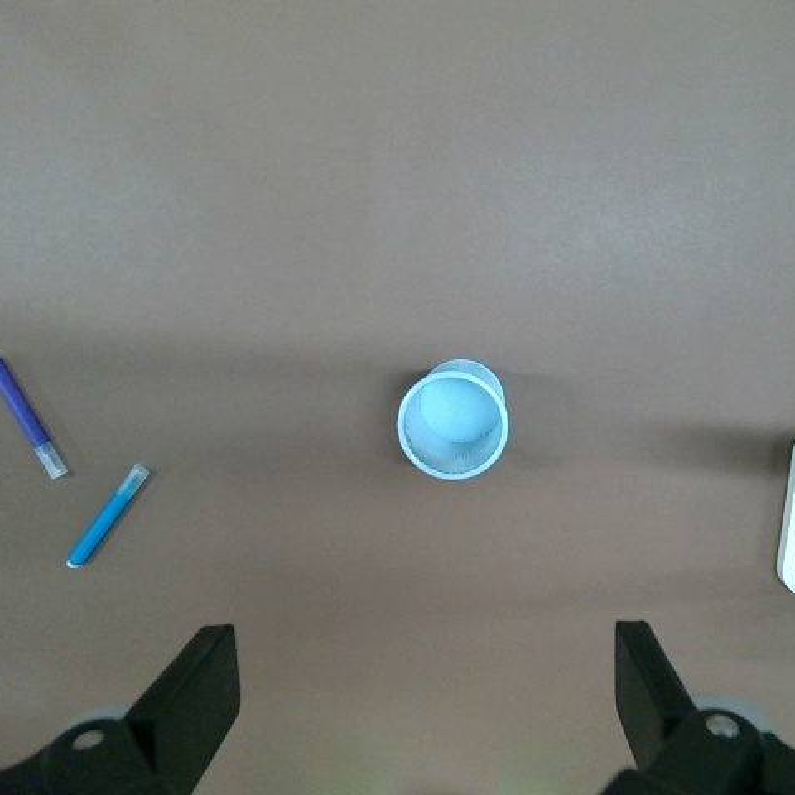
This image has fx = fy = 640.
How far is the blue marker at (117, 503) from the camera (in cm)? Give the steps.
Real size ≈ 12.9 cm
Opposite edges: (71, 567), (144, 467)
Size in pixels = √((144 - 71)² + (567 - 467)²) = 124 px
Distance from the camera = focal length · real size / size in pixels = 640 · 12.9 / 124 = 66.6 cm
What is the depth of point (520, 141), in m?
0.559
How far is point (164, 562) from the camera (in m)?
0.655
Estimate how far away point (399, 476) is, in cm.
62.3
